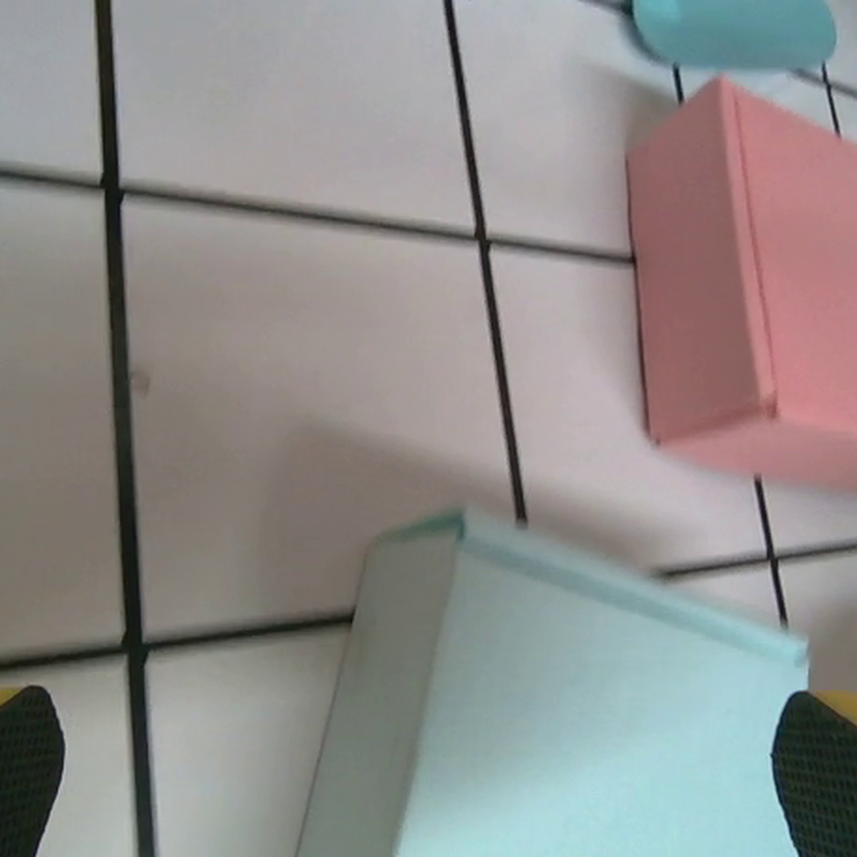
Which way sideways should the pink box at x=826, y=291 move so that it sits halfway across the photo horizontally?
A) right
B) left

B)

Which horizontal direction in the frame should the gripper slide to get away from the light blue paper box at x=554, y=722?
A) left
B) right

A)

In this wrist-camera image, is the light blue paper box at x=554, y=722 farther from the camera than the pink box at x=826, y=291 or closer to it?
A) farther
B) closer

B)

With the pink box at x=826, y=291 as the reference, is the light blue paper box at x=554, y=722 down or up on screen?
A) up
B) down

B)

